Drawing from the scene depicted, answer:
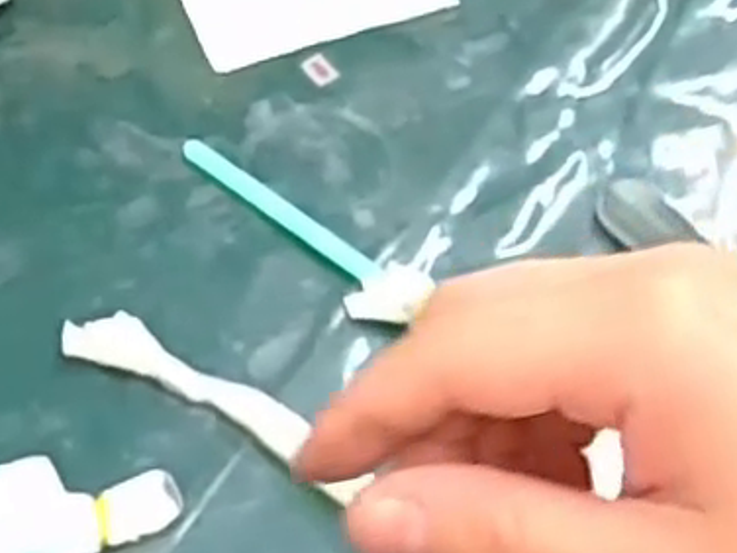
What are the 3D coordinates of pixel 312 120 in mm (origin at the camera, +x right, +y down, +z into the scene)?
(-18, -53, 417)

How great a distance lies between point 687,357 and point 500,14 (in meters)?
0.279

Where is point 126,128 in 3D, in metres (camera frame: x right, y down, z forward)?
(-0.079, -0.049, 0.411)

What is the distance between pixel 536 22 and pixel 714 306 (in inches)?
10.70

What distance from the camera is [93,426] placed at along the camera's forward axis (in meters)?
0.356

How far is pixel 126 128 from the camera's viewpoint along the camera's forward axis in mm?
411

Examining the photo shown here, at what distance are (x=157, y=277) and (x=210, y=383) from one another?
43mm

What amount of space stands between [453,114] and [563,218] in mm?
54

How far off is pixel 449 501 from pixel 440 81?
0.253 m

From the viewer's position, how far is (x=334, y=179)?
16.00 inches

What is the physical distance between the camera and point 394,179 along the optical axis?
0.408 metres

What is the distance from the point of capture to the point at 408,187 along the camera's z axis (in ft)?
1.329

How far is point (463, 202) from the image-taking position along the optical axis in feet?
1.322

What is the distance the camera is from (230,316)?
0.376m

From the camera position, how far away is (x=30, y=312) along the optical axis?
374 mm

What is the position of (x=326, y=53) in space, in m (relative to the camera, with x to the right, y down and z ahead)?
(-0.014, -0.078, 0.434)

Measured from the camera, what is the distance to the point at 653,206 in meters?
0.393

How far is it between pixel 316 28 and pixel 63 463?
17.7cm
